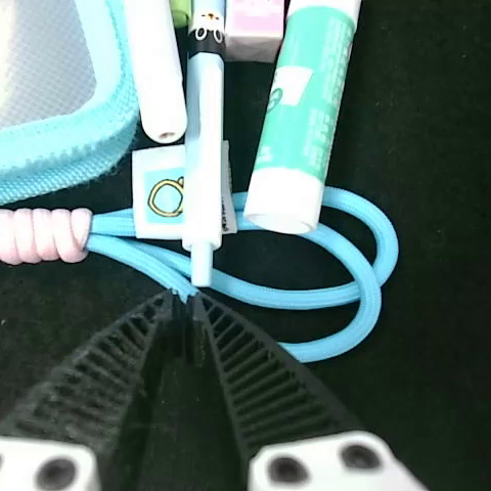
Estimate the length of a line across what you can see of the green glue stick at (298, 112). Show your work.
True span ≈ 1.9 cm
Endpoints: (268, 106), (337, 120)
Span in pixels = √((337 − 268)² + (120 − 106)²) = 70 px
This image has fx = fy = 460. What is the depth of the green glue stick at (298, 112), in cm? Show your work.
Distance = focal length × true span ÷ span in pixels = 460 × 1.9 ÷ 70 = 12.5 cm
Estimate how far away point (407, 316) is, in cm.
14.1
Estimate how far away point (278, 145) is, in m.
0.125
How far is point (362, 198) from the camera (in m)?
0.138
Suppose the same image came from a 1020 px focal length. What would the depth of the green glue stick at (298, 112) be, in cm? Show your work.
Distance = focal length × true span ÷ span in pixels = 1020 × 1.9 ÷ 70 = 27.7 cm
